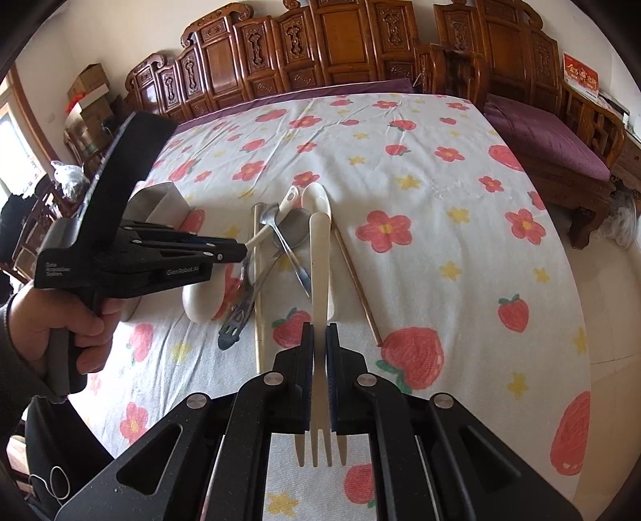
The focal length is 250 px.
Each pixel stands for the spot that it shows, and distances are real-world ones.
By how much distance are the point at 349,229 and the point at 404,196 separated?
0.078 m

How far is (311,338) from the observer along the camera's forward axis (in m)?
0.108

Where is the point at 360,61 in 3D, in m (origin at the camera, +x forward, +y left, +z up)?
(0.831, -0.194, 0.978)

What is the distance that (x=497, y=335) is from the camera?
0.502 feet

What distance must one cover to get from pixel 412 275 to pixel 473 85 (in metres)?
0.687

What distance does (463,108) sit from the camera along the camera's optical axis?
38.7cm

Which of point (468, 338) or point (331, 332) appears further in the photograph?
point (468, 338)

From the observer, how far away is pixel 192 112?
119.1 cm

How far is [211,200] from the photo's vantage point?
1.091 ft

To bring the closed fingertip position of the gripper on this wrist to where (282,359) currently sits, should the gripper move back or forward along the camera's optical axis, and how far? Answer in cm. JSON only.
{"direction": "back", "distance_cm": 3.5}

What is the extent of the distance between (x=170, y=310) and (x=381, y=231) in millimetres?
239

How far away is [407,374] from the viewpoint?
0.157 meters

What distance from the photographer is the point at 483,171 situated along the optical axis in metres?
0.258

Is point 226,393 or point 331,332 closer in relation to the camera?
point 331,332

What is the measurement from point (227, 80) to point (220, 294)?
1436 millimetres

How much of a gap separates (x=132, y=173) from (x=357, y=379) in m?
0.141

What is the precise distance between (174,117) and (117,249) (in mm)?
1770

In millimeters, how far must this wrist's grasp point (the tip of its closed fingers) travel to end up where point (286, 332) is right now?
73

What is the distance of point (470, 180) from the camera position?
9.96 inches

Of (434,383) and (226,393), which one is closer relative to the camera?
(434,383)

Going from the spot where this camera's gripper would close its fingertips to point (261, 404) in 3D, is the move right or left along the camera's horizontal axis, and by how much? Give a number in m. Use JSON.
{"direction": "left", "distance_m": 0.019}

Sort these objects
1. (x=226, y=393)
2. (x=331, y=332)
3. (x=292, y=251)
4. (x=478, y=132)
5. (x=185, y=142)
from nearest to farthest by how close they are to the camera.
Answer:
(x=331, y=332) < (x=226, y=393) < (x=292, y=251) < (x=478, y=132) < (x=185, y=142)

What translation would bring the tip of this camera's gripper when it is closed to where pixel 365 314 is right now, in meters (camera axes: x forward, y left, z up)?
(0.060, -0.036, 0.002)

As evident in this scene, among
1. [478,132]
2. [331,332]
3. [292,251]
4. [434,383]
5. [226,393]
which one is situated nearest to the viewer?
[331,332]

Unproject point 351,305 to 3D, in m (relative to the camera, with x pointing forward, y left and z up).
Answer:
(0.197, -0.026, -0.028)

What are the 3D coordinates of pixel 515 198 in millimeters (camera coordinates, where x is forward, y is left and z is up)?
(224, -242, 89)

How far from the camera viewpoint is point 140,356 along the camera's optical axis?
0.677 ft
